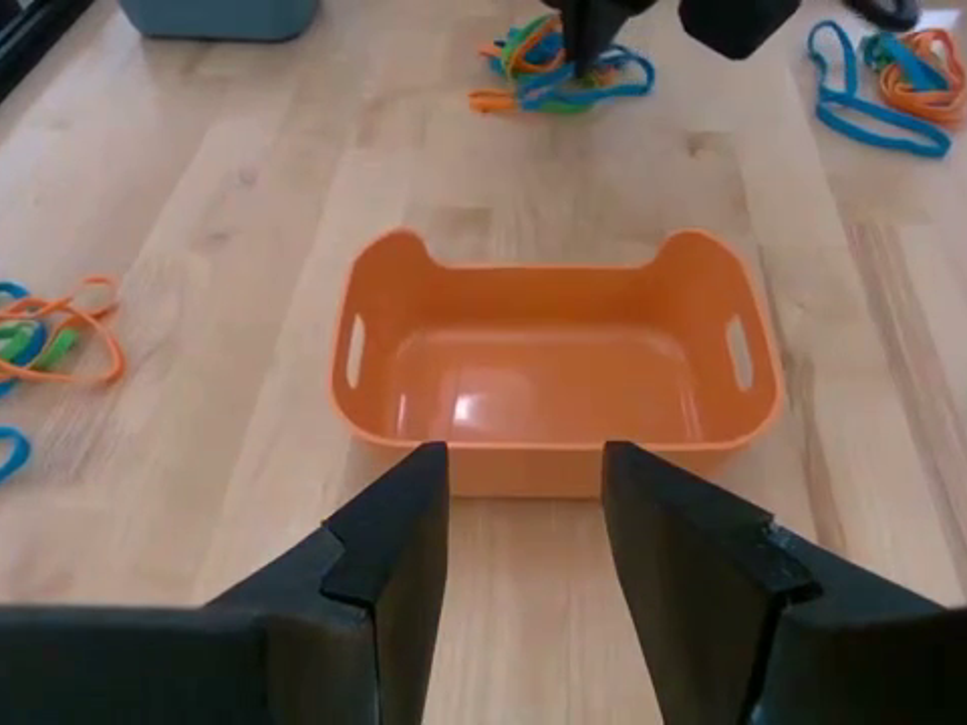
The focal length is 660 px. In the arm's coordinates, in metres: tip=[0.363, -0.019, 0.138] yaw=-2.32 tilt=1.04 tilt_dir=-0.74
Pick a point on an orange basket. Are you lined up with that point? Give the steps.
Orange basket: at (526, 363)
Going straight down, the gripper lands at: (505, 692)
Error right in the image ≈ 0.015 m
Error up in the image ≈ 0.133 m
Image right, in the arm's axes = (cos(yaw), sin(yaw)) = (cos(-2.32), sin(-2.32)) = (-0.681, -0.732)
Image up, in the arm's axes = (-sin(yaw), cos(yaw)) = (0.732, -0.681)
Move = error right × image right + error up × image up = 0.015 × (-0.681, -0.732) + 0.133 × (0.732, -0.681) = (0.087, -0.102) m
Goal = tip + move = (0.363, -0.019) + (0.087, -0.102) = (0.450, -0.121) m
Length of the move = √(0.087² + (-0.102)²) = 0.134 m
Lined up (within 0.02 m)? 0.134 ≥ 0.02, so no
